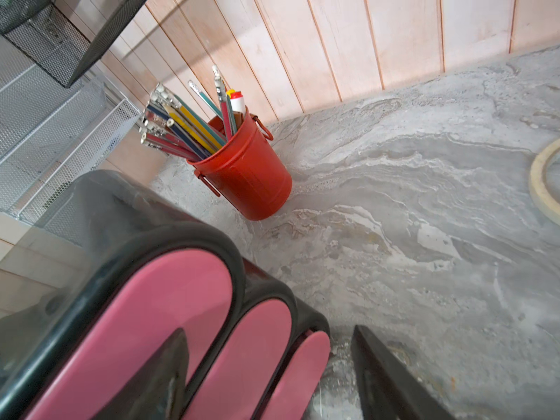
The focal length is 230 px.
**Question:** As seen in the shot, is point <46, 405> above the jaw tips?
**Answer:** No

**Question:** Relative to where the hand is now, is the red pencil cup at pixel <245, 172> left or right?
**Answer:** Left

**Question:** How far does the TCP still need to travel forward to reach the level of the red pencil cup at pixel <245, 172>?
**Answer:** ~207mm

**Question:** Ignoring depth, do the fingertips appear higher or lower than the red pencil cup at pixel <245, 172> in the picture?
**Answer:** Lower

